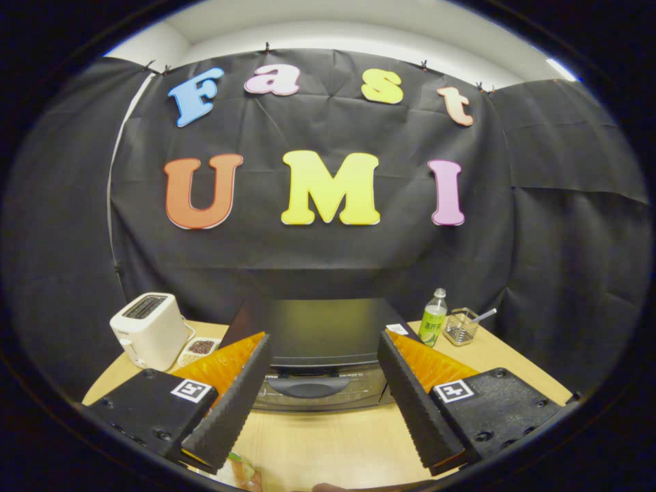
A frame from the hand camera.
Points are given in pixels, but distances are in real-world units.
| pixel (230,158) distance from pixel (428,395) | 83 cm |
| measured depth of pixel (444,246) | 80 cm |
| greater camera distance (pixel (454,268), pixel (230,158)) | Pixel (454,268) |
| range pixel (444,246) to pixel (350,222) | 41 cm |
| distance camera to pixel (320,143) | 72 cm |
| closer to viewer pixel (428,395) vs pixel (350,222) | Pixel (428,395) |
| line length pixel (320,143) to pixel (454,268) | 78 cm |
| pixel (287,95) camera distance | 66 cm |
